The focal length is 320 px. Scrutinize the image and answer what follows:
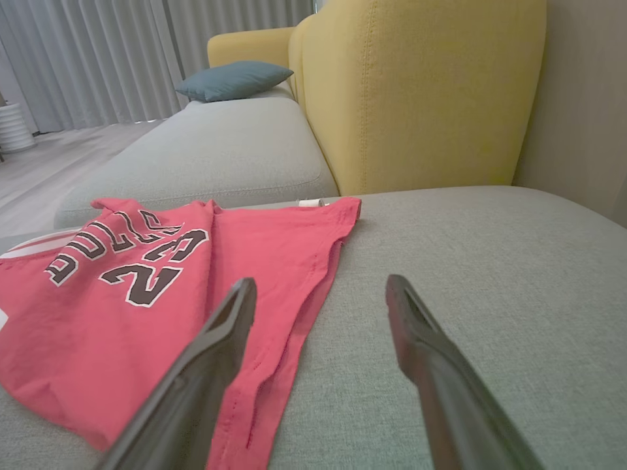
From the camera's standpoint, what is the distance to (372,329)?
22.0 cm

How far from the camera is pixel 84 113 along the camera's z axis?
345.0 centimetres

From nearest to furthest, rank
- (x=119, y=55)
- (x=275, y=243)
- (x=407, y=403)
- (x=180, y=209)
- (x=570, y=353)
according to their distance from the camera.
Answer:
(x=407, y=403), (x=570, y=353), (x=275, y=243), (x=180, y=209), (x=119, y=55)

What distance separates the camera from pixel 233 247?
1.053 feet

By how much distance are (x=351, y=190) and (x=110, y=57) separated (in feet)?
12.245

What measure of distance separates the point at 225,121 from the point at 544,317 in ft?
3.352

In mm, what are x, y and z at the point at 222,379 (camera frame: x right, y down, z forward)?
(-23, 36, 78)

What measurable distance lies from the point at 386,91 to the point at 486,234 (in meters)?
0.285

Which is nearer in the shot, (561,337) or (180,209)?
(561,337)

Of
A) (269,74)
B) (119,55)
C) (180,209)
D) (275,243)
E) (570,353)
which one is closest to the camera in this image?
(570,353)

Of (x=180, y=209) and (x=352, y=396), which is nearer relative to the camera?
(x=352, y=396)

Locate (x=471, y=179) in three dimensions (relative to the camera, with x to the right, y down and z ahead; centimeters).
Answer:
(28.1, -9.7, 57.5)

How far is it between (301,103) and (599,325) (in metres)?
1.578

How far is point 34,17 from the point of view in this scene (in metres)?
3.029

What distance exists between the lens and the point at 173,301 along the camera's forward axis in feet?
0.787

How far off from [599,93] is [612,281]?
0.335 metres

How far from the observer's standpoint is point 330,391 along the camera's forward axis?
7.21 inches

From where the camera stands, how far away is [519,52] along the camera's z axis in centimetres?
48.3

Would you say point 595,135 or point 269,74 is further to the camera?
point 269,74

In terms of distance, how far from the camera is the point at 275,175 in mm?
641

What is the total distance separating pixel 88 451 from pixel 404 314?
191mm

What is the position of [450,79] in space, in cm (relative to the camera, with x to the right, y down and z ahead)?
(20.3, -23.0, 49.1)

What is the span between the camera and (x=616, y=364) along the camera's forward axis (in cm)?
18.5
